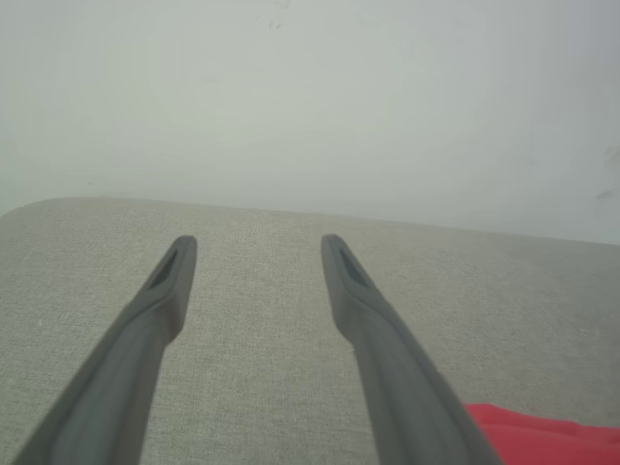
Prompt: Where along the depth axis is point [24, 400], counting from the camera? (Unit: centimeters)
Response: 19.3 centimeters.

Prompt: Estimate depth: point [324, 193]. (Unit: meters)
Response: 0.693 meters.

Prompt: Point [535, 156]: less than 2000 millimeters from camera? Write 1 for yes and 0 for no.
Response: 1

